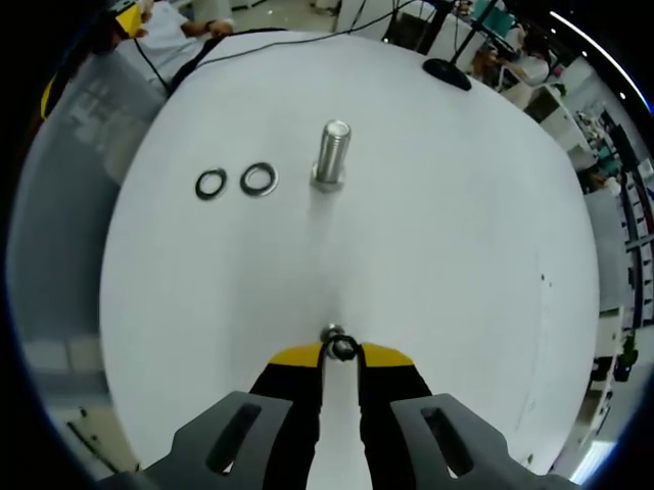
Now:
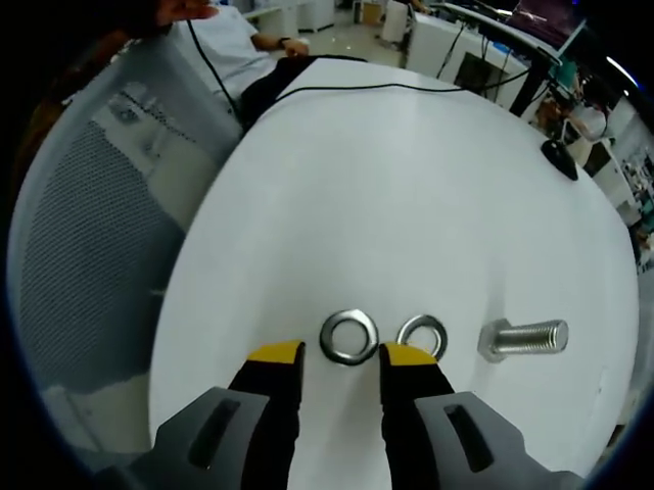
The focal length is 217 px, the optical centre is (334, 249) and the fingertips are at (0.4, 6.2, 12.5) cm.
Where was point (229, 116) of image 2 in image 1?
[162, 96]
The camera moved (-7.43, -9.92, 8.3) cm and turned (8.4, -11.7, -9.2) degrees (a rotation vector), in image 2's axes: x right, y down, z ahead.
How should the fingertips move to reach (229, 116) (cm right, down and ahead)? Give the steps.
In image 1: (162, 96)
Lens distortion: too large to triangulate
Estimated depth ≈ 17.8 cm
Right of the camera ≈ -11.1 cm
Down from the camera ≈ -14.0 cm
From the fingertips = (right, down, depth) - fingertips = (-11.1, -14.0, 17.8) - (0.4, 6.2, 12.5) = (-11.5, -20.2, 5.3) cm
Between the fingers? no
